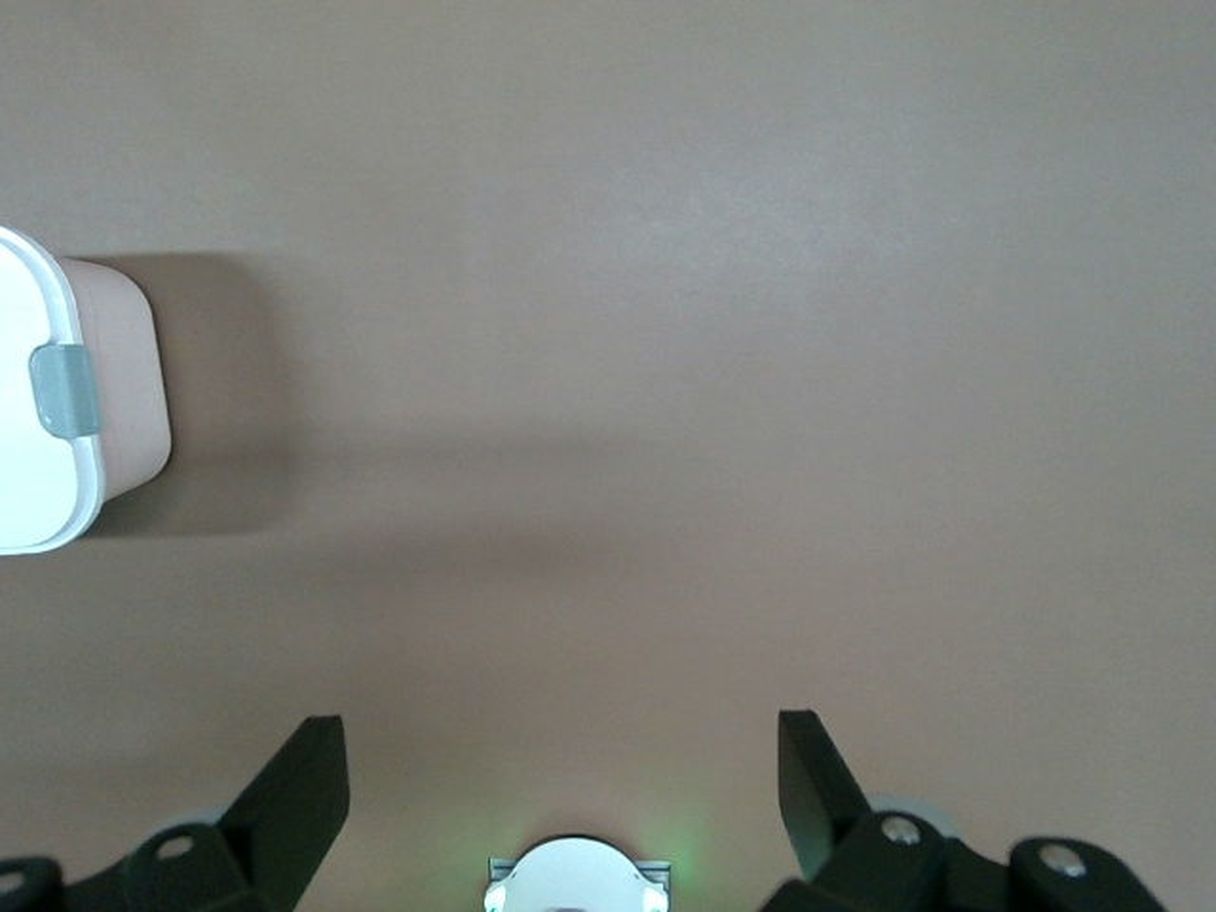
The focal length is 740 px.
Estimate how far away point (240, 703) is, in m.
0.729
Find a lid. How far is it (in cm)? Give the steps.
Position in the image: (52, 479)
Endpoints: (52, 259), (52, 548)
Apparent size = 548 - 259 = 289 px
True size: about 21.2 cm
Distance from the camera = focal length * true size / apparent size = 740 * 21.2 / 289 = 54.3 cm
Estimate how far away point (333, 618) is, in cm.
70.8
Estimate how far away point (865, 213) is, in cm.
62.2
